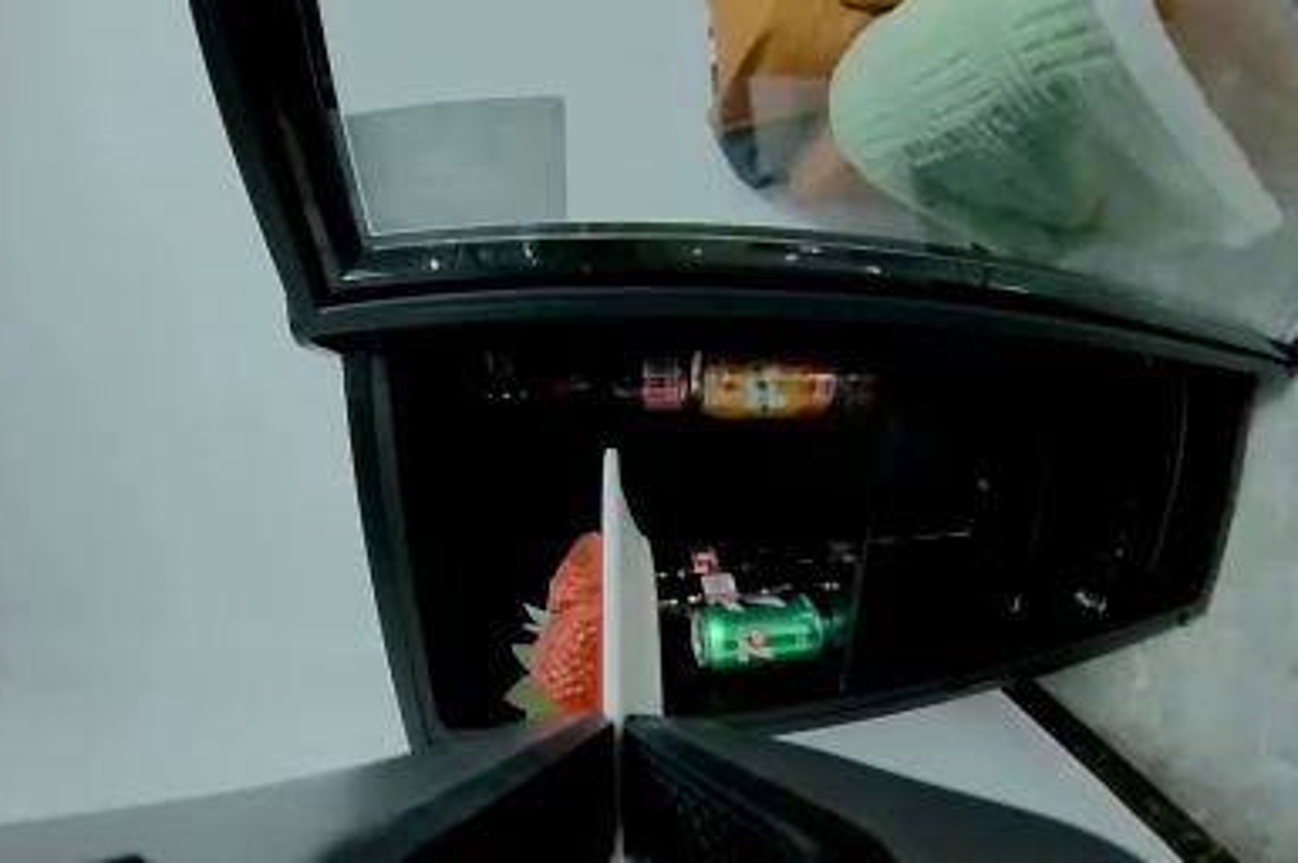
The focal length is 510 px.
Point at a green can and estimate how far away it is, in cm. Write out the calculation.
Pixel: (763, 632)
Endpoints: (691, 639), (825, 625)
Size in pixels = sqrt((825 - 691)^2 + (639 - 625)^2) = 135 px
True size ≈ 12.7 cm
Distance from the camera = focal length * true size / size in pixels = 510 * 12.7 / 135 = 48.0 cm
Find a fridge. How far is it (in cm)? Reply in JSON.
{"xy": [942, 301], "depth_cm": 28.6}
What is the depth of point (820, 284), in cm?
27.7
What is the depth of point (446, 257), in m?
0.252
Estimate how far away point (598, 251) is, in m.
0.260
